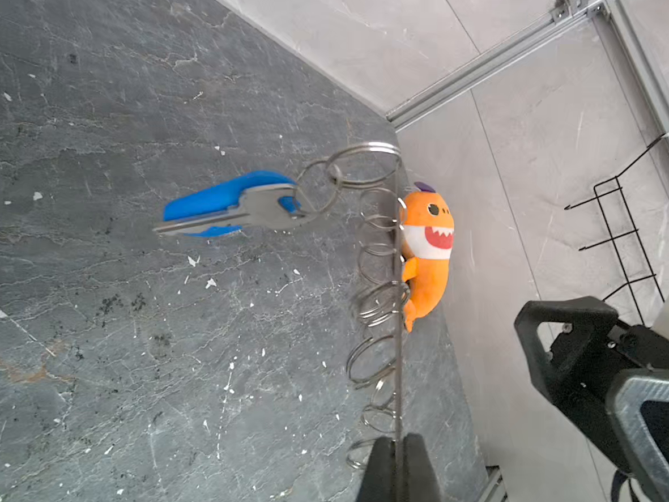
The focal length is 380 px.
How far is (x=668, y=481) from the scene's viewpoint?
0.456 ft

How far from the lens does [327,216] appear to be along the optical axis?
0.547m

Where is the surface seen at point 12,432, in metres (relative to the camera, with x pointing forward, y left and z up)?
(0.253, 0.177, -0.096)

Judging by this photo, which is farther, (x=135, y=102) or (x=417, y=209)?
(x=417, y=209)

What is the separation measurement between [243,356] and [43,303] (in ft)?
0.494

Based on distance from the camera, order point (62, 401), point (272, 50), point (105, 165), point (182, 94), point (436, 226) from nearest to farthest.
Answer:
point (62, 401)
point (105, 165)
point (182, 94)
point (272, 50)
point (436, 226)

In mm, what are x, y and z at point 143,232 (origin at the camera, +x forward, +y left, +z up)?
(345, 152, 15)

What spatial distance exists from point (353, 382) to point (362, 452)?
74 mm

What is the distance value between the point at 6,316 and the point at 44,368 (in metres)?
0.036

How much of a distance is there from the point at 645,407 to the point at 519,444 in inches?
24.97

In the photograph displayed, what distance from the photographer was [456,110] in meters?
0.807

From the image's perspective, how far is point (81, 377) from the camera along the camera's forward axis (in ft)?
0.932

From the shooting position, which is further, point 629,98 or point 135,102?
point 629,98

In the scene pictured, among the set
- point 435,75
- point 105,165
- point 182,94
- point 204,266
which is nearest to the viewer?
point 105,165

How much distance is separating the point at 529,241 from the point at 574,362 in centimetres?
55.6

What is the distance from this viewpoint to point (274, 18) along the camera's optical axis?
0.583 metres

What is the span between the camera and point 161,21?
43.4 centimetres

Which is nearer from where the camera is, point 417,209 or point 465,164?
point 417,209

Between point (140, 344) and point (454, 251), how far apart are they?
0.633 meters

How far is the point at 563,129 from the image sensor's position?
0.664 meters

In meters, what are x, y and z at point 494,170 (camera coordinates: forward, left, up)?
(0.750, -0.338, 0.159)

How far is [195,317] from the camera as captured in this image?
0.354 m

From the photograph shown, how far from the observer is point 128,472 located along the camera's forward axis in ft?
0.934
